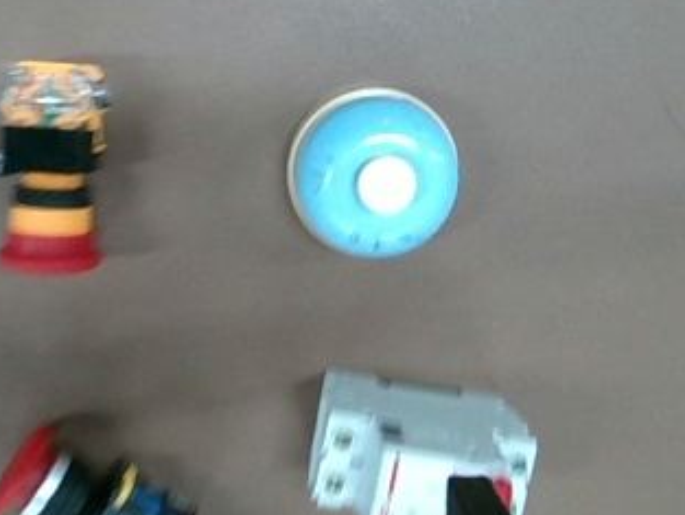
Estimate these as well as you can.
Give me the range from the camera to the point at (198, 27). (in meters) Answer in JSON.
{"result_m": 0.312}
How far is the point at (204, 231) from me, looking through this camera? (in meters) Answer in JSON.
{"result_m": 0.332}
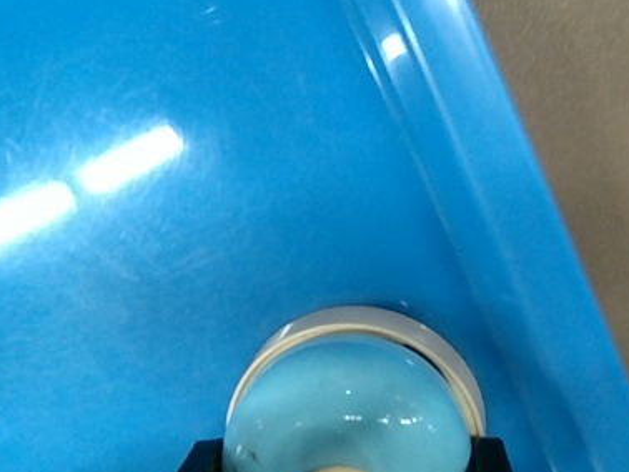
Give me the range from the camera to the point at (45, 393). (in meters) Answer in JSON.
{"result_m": 0.190}
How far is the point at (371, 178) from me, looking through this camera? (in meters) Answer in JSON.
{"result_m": 0.155}
